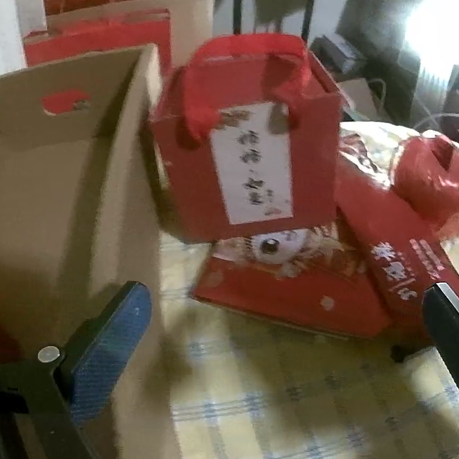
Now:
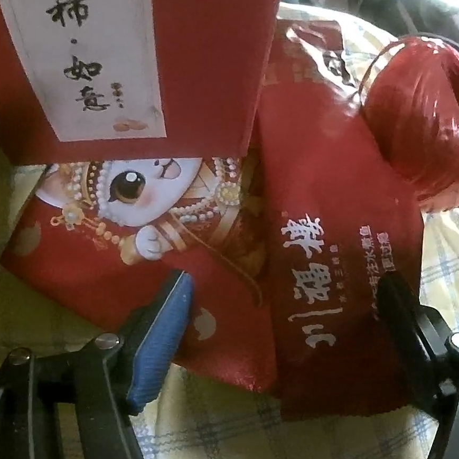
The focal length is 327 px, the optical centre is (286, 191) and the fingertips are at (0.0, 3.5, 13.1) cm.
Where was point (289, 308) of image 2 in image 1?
[387, 285]
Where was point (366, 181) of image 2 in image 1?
[402, 223]
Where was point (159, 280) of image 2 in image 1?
[297, 287]
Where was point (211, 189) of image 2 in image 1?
[317, 242]
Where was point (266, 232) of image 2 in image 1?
[362, 254]
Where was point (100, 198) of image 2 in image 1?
[255, 253]
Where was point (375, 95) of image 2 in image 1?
[398, 174]
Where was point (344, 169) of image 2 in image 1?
[388, 218]
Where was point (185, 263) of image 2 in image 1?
[311, 277]
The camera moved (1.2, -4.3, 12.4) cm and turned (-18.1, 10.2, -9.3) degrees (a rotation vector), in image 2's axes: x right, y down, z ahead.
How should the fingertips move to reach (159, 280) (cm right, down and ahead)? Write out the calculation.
Same point in image 1: (297, 287)
Lens distortion: large, but it has little effect on this depth
With the camera's turn undone = (297, 287) rotated by (18.1, -10.2, 9.3) degrees = (232, 178)
Parallax in y = 178 − 280 = -102 px
Pixels from centre = 178 − 191 = -13 px
Depth = (focal length × move down − pixels from centre × move ahead) ÷ parallax = (327 × (-4.3) − (-13) × 12.4) ÷ (-102) = (-1406.1 − (-161.2)) ÷ (-102) = -1244.9 ÷ (-102) = 12.2 cm
Right of the camera ≈ -5.2 cm
Down from the camera ≈ 3.6 cm
Offset = (right, down, depth) − fingertips = (-5.2, 3.6, 12.2) − (0.0, 3.5, 13.1) = (-5.2, 0.1, -0.9) cm
Between the fingers? no
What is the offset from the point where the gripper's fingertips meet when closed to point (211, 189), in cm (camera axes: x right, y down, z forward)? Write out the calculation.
Same point in image 1: (317, 242)
Lens distortion: small
With the camera's turn undone = (317, 242) rotated by (18.1, -10.2, 9.3) degrees = (258, 138)
Parallax in y = 138 − 189 = -51 px
Pixels from centre = 138 − 191 = -53 px
Depth = (focal length × move down − pixels from centre × move ahead) ÷ parallax = (327 × (-4.3) − (-53) × 12.4) ÷ (-51) = (-1406.1 − (-657.2)) ÷ (-51) = -748.9 ÷ (-51) = 14.7 cm
Right of the camera = (x − centre x) × depth ÷ focal length = (211 − 286) × 14.7 ÷ 327 = -3.4 cm
Down from the camera = (y − centre y) × depth ÷ focal length = (189 − 191) × 14.7 ÷ 327 = -0.1 cm
Offset = (right, down, depth) − fingertips = (-3.4, -0.1, 14.7) − (0.0, 3.5, 13.1) = (-3.4, -3.6, 1.6) cm
Between the fingers? no
